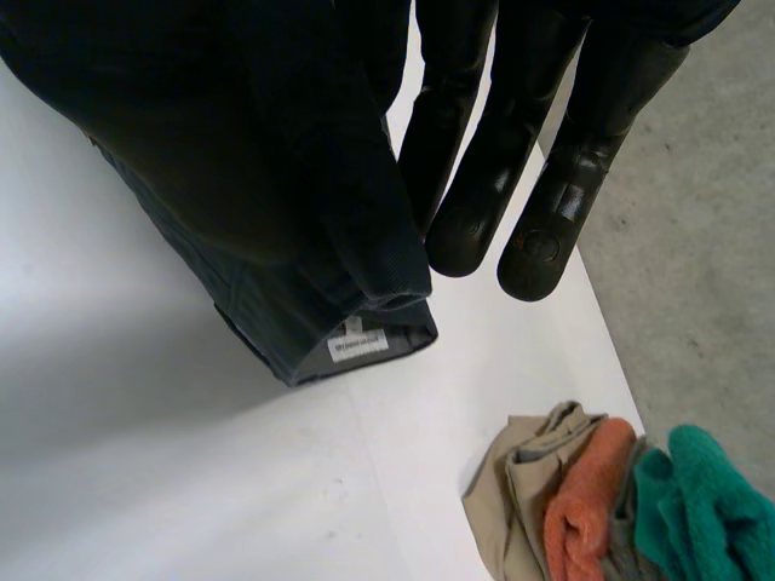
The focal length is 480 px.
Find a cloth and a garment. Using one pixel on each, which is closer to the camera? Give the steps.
Cloth: pixel (704, 525), depth ~ 27.6 cm
Garment: pixel (577, 513), depth ~ 34.9 cm
Compare the depths: 27.6 < 34.9
Answer: cloth
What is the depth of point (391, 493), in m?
0.36
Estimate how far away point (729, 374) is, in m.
0.66
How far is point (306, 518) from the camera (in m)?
0.31
